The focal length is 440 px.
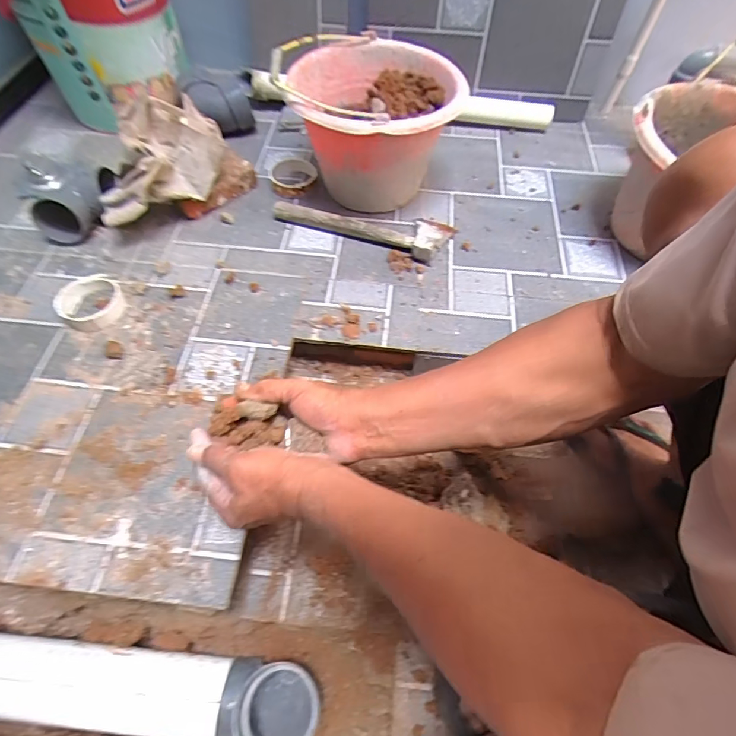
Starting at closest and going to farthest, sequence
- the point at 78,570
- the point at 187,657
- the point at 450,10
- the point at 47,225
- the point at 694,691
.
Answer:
1. the point at 694,691
2. the point at 78,570
3. the point at 187,657
4. the point at 47,225
5. the point at 450,10

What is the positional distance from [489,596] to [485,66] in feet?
3.832

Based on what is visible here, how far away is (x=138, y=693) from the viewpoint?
52.8cm

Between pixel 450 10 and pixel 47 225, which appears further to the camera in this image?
pixel 450 10

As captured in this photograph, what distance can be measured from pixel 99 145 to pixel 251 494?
864 millimetres

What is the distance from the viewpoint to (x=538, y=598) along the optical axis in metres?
0.240

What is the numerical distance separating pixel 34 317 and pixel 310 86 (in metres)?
0.607

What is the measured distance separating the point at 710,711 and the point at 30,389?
76.9cm

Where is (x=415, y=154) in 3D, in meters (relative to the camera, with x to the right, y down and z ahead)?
(0.080, -0.363, 0.742)

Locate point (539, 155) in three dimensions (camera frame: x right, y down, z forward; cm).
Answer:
(38.0, -47.1, 97.0)

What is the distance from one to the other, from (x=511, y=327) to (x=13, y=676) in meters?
0.819

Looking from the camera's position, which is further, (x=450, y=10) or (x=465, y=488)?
(x=450, y=10)

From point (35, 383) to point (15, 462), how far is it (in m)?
0.119

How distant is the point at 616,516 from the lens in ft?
2.033

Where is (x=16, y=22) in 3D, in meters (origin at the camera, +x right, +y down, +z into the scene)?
(-0.653, -0.641, 0.811)

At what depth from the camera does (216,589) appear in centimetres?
49.7

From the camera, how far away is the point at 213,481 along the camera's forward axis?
0.401 m

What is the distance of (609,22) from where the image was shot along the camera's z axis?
0.925 meters

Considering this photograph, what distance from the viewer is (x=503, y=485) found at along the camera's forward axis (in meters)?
0.617

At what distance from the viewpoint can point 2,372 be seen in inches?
25.19

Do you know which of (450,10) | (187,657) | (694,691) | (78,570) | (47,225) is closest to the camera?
(694,691)

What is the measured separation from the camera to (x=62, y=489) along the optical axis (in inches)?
21.79

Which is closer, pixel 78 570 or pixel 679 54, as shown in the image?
pixel 78 570
